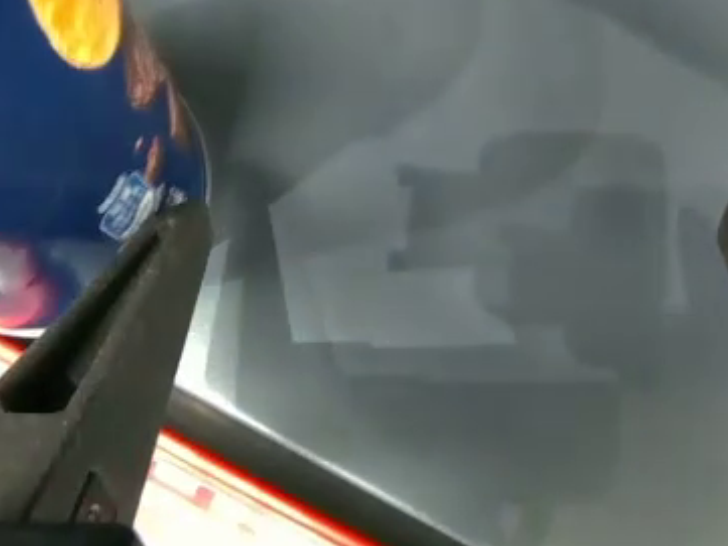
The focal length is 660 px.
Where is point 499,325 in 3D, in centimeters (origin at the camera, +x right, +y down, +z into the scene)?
(3.2, 1.2, 15.3)

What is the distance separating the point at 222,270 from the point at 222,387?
1.00 inches

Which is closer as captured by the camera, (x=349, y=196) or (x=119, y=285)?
(x=119, y=285)

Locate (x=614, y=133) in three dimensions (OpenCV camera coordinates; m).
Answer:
(0.065, -0.036, 0.165)

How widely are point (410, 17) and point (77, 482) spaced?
0.434 feet

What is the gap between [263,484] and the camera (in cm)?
14.4

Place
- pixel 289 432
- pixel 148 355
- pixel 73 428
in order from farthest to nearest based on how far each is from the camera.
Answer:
pixel 289 432 > pixel 148 355 > pixel 73 428

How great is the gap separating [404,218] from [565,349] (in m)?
0.049

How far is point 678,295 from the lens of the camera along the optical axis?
0.159 m

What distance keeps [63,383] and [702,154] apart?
0.155m

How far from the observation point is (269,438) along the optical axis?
14.4 centimetres

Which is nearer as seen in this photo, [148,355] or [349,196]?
[148,355]

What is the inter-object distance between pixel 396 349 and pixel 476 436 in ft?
0.086

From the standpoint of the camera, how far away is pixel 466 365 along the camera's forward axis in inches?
5.93

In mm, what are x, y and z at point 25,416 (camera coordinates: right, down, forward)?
(-39, 16, 80)

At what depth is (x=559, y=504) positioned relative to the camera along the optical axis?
0.146 metres

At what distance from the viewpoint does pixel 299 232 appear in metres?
0.153

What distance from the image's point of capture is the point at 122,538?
0.068m

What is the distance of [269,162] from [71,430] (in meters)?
0.089

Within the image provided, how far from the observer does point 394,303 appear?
0.152m

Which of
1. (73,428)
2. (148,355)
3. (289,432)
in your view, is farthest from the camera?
(289,432)

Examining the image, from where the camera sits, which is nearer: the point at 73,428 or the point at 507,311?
the point at 73,428

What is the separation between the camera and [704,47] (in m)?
0.172
